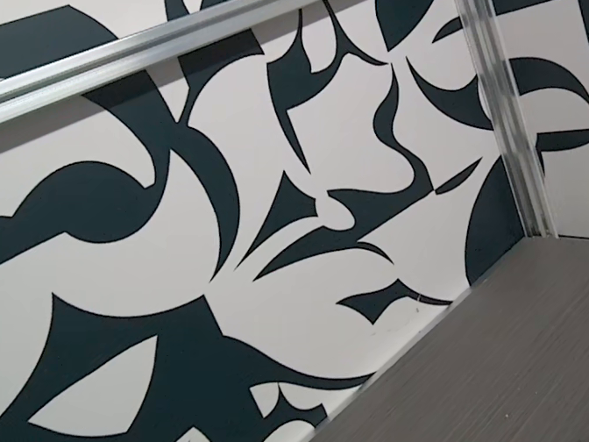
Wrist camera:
The distance between the lens and the surface at (459, 351) is 66 centimetres.
The depth at the surface at (38, 249) is 53 centimetres.
In this image, the depth of the surface at (481, 139) is roughly 83 centimetres.
The distance between the lens and the surface at (226, 137) is 62 centimetres.
The surface at (397, 392) has a depth from the camera of 65 centimetres.
The picture puts the surface at (487, 255) at a depth of 84 centimetres.
From the viewpoint of this photo, the surface at (378, 164) is 73 centimetres away.
